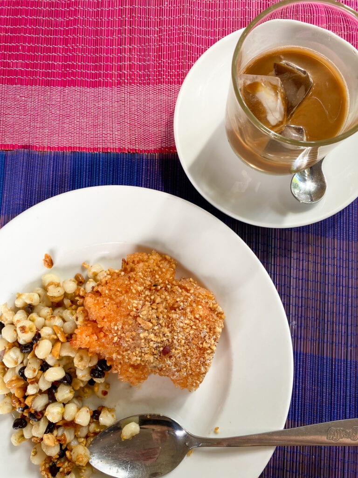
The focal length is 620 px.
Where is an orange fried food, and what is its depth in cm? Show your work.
Position in the image: (152, 322)
Edges: (86, 295), (214, 349)
Apparent span = sqrt((214 - 86)^2 + (349 - 295)^2) = 139 px
Real span: about 8.8 cm
Depth = focal length * real span / apparent span = 620 * 8.8 / 139 = 39.3 cm
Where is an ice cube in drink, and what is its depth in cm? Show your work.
Position in the image: (265, 99)
Edges: (248, 74), (283, 127)
Apparent span = sqrt((283 - 248)^2 + (127 - 74)^2) = 64 px
Real span: about 3.6 cm
Depth = focal length * real span / apparent span = 620 * 3.6 / 64 = 34.9 cm
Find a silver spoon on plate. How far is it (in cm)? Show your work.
Position in the image: (307, 177)
Edges: (293, 125), (314, 202)
Apparent span = sqrt((314 - 293)^2 + (202 - 125)^2) = 80 px
Real span: about 5.1 cm
Depth = focal length * real span / apparent span = 620 * 5.1 / 80 = 39.5 cm
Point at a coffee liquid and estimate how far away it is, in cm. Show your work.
Position in the image: (321, 93)
Edges: (276, 49), (341, 130)
Apparent span = sqrt((341 - 276)^2 + (130 - 49)^2) = 104 px
Real span: about 6.1 cm
Depth = focal length * real span / apparent span = 620 * 6.1 / 104 = 36.4 cm
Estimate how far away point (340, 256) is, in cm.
43.7
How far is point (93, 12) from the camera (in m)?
0.447
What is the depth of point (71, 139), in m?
0.438
